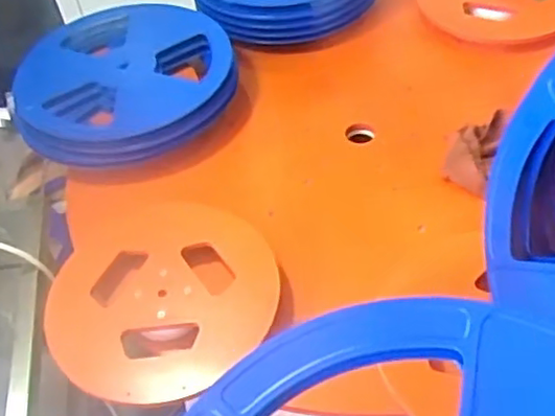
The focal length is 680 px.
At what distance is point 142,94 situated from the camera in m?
1.009

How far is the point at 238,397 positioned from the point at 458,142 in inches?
25.46

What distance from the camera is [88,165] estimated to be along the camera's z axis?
1005 mm

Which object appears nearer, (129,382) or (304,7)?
(129,382)

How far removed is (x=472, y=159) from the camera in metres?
0.916

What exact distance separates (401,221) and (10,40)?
5.171 ft

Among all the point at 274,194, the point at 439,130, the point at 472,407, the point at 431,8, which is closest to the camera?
the point at 472,407

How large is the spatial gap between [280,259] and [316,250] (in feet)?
0.165

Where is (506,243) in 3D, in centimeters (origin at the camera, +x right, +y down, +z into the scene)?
(18.9, 2.9, 56.3)

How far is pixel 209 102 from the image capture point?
3.291 feet

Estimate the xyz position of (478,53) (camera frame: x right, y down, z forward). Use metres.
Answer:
(0.322, -0.248, 1.098)

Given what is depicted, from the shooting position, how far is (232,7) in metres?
1.113

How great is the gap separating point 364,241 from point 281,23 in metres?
0.418

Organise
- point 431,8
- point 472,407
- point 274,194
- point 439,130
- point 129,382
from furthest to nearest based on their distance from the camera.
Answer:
point 431,8 → point 439,130 → point 274,194 → point 129,382 → point 472,407

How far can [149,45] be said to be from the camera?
1.072 meters

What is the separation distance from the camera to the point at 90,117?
98.7 centimetres

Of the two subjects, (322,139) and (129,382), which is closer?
(129,382)

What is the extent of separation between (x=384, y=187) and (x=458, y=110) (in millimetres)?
200

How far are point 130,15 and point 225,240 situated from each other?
1.569 ft

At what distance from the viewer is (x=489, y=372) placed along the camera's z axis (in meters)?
0.370

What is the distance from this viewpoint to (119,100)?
100.9 cm

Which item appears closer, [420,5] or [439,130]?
[439,130]

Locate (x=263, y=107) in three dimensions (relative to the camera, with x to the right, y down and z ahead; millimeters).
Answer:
(-21, -153, 1043)
